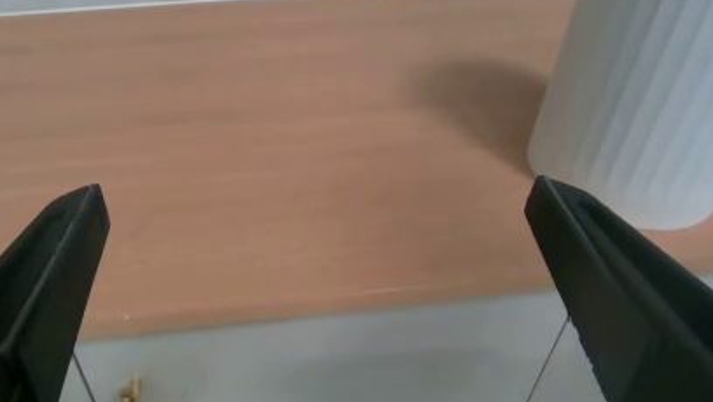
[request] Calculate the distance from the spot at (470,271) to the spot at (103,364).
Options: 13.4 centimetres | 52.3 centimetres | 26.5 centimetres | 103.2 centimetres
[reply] 26.5 centimetres
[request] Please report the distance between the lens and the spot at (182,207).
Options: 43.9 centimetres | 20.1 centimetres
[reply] 43.9 centimetres
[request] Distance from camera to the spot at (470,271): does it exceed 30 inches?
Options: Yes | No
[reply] No
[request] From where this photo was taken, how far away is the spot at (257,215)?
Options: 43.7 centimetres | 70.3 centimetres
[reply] 43.7 centimetres
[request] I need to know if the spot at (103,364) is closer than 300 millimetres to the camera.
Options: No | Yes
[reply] No
